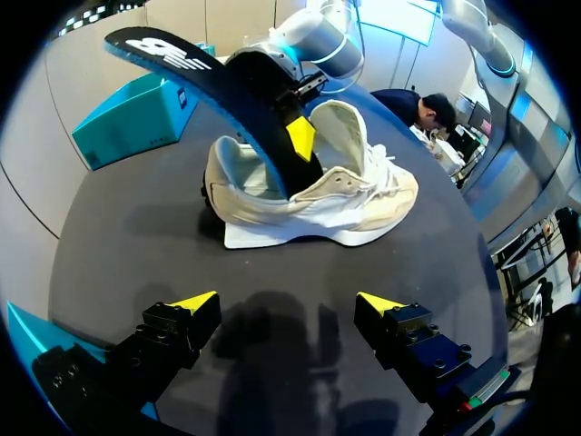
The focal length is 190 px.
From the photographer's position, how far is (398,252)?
9.36 inches

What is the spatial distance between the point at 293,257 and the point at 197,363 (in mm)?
172

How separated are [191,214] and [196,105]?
415 mm

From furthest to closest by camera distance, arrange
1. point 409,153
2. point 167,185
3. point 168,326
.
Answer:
point 409,153 > point 167,185 > point 168,326

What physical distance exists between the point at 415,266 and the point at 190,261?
0.30 m

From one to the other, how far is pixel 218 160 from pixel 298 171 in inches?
2.78

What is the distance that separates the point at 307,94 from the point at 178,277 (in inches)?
10.67

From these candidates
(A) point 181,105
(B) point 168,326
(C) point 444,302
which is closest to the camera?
(B) point 168,326

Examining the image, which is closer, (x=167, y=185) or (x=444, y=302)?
(x=444, y=302)

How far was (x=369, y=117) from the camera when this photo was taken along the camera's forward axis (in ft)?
1.51

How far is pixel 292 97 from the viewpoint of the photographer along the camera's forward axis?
0.610 feet

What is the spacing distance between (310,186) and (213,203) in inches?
3.73

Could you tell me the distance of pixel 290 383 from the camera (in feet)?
0.49

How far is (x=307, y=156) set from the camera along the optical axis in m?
0.17

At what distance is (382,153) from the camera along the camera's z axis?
0.678 ft

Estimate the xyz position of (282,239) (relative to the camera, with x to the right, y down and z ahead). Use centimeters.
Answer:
(-0.7, 2.0, 22.4)

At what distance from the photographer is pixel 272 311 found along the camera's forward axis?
0.19 metres

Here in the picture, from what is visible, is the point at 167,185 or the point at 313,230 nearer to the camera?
the point at 313,230

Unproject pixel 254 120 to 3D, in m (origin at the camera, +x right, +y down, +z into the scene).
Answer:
(-0.025, -0.076, 0.128)

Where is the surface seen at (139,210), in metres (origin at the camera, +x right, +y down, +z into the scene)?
(-0.246, -0.020, 0.247)

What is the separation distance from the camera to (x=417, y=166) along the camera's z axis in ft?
1.16

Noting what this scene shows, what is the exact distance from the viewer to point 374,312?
0.08 meters

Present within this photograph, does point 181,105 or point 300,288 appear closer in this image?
point 300,288
